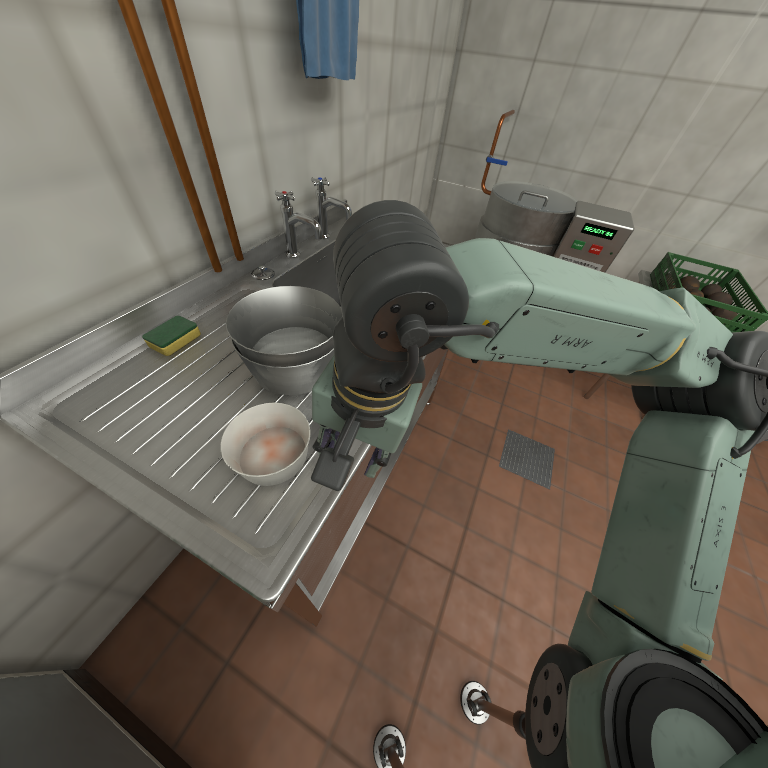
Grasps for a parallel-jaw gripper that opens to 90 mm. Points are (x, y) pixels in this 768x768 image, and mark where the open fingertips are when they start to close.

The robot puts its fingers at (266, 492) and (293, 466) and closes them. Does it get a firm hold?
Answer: No

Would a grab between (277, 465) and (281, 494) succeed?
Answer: Yes

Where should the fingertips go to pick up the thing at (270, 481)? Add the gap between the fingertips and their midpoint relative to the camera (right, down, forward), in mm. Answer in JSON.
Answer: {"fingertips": [[272, 468], [294, 487]], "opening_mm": 51, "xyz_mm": [-162, 150, 483]}

